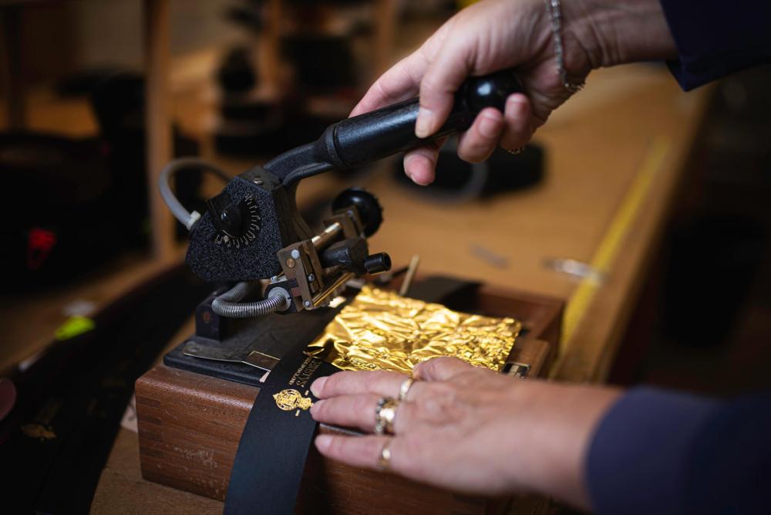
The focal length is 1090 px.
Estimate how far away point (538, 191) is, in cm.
136.4
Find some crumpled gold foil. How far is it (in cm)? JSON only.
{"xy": [410, 335], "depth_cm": 77.0}
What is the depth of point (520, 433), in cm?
59.1
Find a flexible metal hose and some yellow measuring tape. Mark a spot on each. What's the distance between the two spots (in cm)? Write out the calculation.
Flexible metal hose: pixel (248, 308), depth ~ 72.0 cm
Yellow measuring tape: pixel (614, 237), depth ~ 119.9 cm
Gap across the image ~ 34.5 cm
Depth gap = 119.9 - 72.0 = 47.9 cm
Distance = sqrt(gap across the image**2 + depth gap**2) = sqrt(34.5**2 + 47.9**2) = 59.0 cm
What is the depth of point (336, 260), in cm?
72.7
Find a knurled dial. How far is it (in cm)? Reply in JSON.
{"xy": [237, 223], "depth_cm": 71.7}
